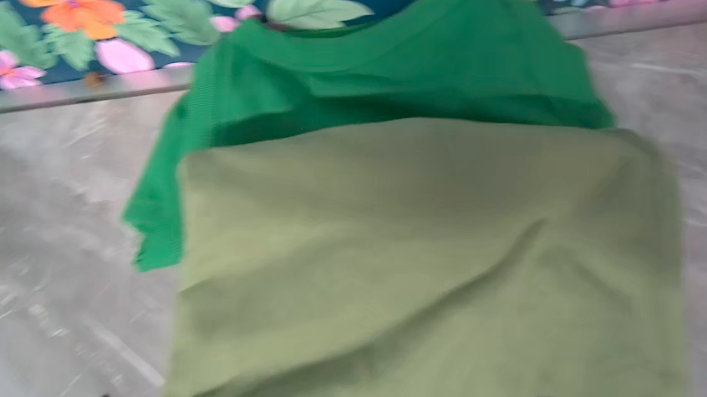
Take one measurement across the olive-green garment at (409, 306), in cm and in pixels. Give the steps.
True span ≈ 23.2 cm
Edges: (178, 308), (682, 305)
Span in pixels = sqrt((682 - 178)^2 + (308 - 305)^2) = 504 px
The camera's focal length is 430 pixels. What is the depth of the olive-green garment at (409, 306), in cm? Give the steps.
Distance = focal length * true span / span in pixels = 430 * 23.2 / 504 = 19.8 cm
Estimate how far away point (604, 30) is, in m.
0.305
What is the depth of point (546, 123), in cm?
24.4
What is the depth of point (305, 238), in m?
0.223
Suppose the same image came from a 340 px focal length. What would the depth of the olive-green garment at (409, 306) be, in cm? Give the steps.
Distance = focal length * true span / span in pixels = 340 * 23.2 / 504 = 15.7 cm
